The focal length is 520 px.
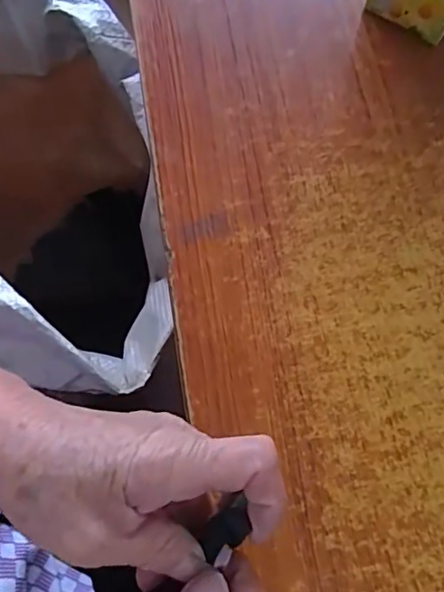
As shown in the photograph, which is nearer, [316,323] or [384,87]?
[316,323]

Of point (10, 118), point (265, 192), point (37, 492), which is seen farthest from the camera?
point (10, 118)

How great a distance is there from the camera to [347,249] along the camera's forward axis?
0.337 metres

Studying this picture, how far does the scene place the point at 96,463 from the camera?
0.692ft

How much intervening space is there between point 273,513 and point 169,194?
212mm

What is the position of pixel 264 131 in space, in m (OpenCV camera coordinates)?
(0.030, -0.116, 0.363)

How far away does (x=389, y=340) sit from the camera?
32.0 cm

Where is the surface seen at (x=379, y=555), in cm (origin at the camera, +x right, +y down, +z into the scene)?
(8.6, 14.1, 28.5)

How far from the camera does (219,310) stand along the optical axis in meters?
0.326

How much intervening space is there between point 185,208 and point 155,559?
21.0 cm

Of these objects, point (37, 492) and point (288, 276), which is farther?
point (288, 276)

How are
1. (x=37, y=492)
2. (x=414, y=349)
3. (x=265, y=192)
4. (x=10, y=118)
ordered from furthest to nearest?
1. (x=10, y=118)
2. (x=265, y=192)
3. (x=414, y=349)
4. (x=37, y=492)

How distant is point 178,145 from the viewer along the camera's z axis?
361 mm

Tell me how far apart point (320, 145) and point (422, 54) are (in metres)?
0.113

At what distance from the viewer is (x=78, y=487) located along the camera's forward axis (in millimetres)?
208

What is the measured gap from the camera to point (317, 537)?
287 mm

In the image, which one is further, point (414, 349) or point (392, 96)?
point (392, 96)

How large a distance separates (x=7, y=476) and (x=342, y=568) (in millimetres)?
182

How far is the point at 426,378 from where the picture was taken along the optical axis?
12.27 inches

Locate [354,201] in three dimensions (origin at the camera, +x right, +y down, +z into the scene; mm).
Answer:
(90, -64, 346)

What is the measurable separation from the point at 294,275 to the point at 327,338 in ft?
0.149

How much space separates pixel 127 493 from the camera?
21.2 cm

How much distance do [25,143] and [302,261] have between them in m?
0.506
